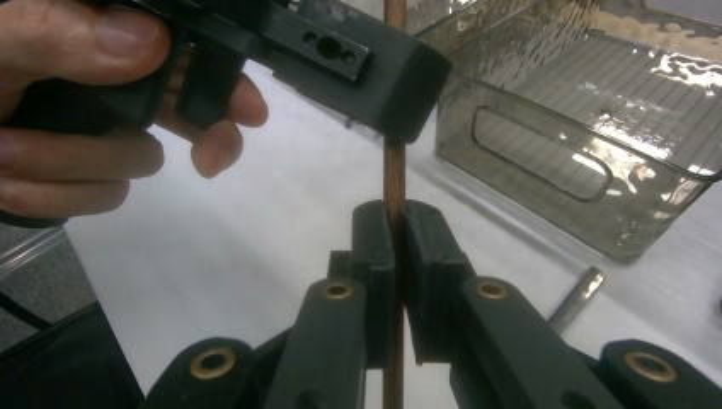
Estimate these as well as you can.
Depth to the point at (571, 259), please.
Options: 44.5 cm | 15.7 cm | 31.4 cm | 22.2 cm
22.2 cm
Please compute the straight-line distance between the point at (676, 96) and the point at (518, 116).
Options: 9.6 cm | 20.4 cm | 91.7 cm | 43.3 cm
20.4 cm
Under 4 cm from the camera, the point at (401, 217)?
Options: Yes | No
No
